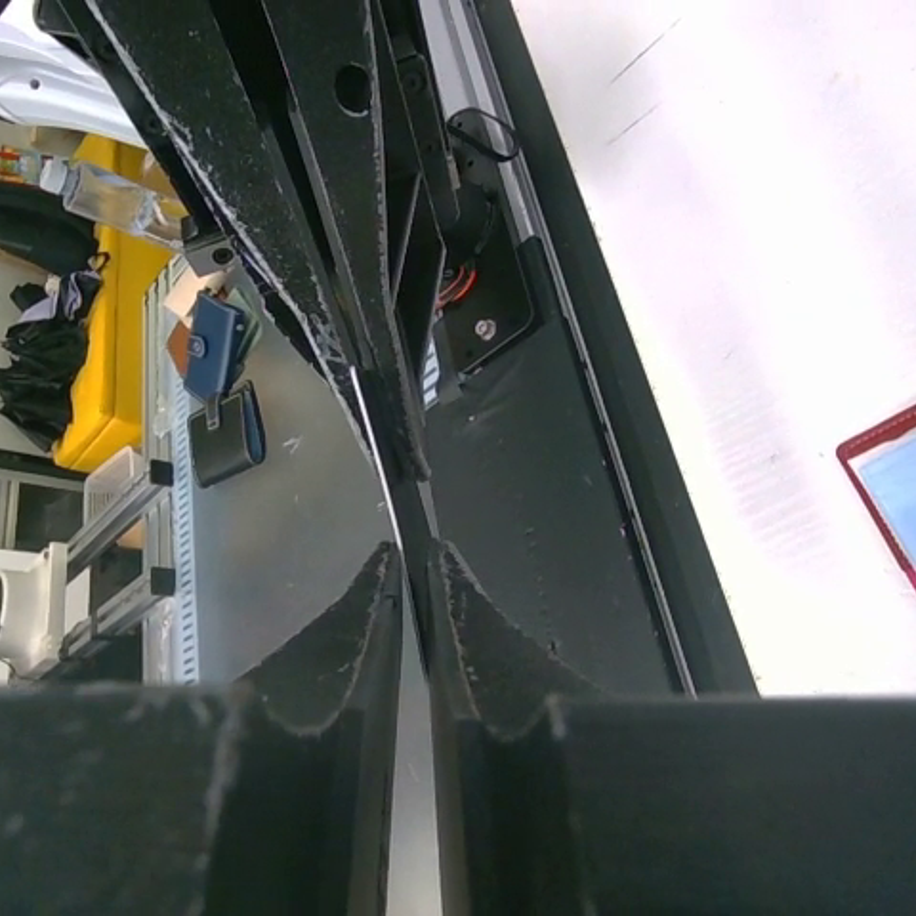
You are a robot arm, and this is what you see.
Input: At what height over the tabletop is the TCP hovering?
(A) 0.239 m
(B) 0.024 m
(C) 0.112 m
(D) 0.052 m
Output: (A) 0.239 m
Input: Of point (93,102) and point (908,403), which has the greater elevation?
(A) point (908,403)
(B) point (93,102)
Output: (B) point (93,102)
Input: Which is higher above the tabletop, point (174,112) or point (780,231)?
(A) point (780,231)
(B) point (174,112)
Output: (B) point (174,112)
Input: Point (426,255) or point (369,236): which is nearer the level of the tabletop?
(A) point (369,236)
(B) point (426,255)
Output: (B) point (426,255)
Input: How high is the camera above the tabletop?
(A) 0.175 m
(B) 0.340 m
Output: (B) 0.340 m
